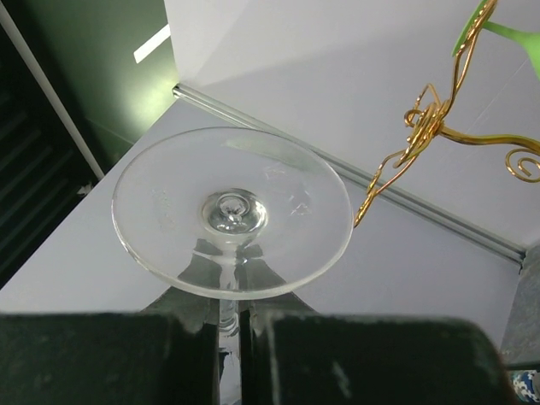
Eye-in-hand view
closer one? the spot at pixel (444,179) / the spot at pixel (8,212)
spot at pixel (444,179)
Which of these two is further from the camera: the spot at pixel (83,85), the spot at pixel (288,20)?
spot at pixel (83,85)
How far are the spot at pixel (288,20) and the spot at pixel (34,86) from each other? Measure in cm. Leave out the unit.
158
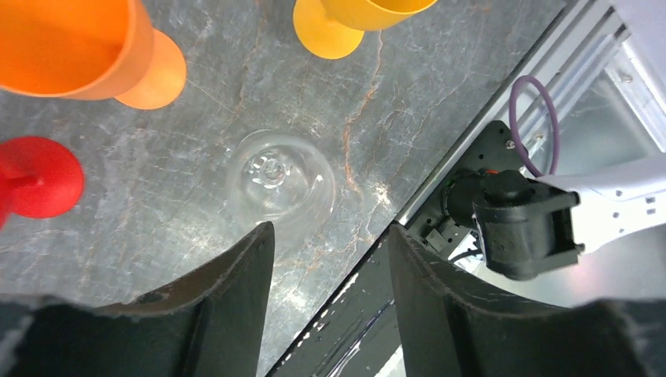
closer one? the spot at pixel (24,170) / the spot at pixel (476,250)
spot at pixel (24,170)
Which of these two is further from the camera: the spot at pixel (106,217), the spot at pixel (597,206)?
spot at pixel (106,217)
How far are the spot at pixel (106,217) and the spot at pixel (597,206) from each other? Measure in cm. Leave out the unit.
44
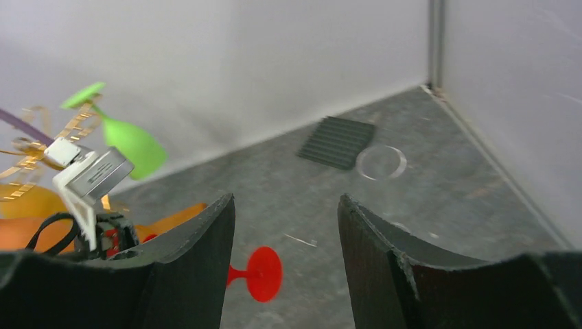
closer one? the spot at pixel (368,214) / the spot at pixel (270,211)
spot at pixel (368,214)
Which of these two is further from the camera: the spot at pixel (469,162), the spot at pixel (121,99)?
spot at pixel (121,99)
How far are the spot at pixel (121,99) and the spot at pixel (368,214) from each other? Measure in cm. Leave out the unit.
74
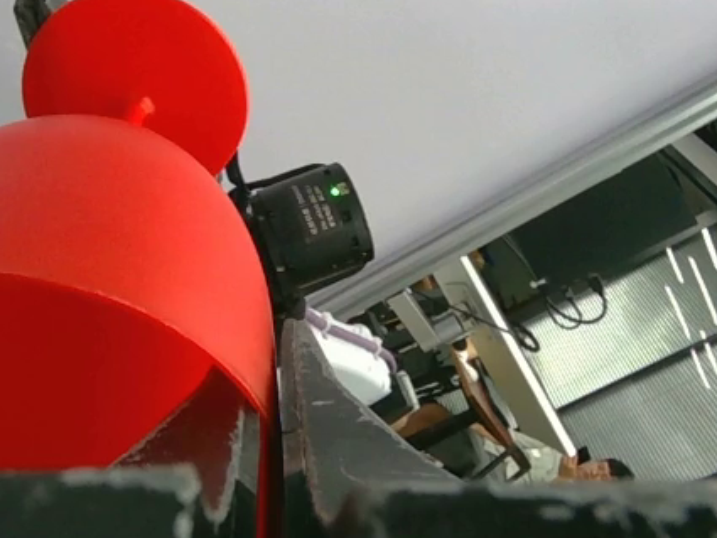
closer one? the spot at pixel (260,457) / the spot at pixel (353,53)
spot at pixel (260,457)
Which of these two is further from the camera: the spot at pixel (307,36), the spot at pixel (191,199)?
spot at pixel (307,36)
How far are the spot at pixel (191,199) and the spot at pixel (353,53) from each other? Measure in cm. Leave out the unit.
60
